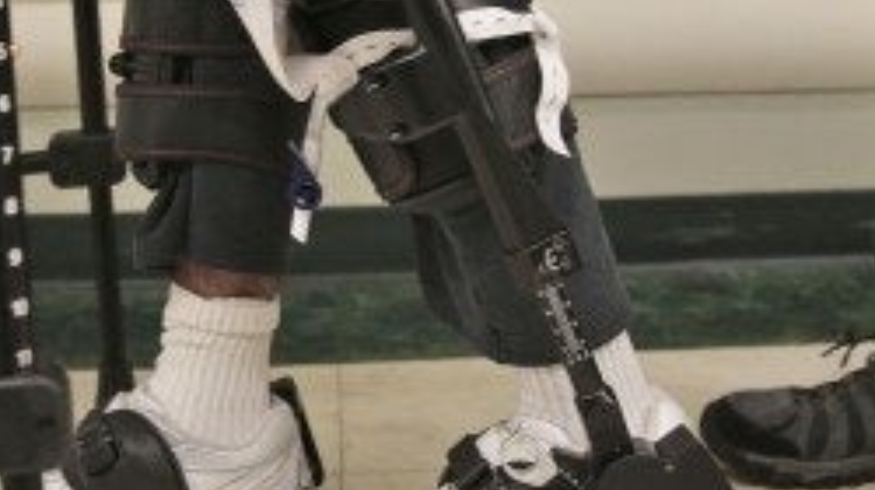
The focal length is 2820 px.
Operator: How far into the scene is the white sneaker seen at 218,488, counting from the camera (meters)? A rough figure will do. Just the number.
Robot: 2.0
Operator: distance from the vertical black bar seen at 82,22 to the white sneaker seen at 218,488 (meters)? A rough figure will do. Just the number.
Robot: 0.4
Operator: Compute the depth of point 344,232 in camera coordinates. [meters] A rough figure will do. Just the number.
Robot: 3.0
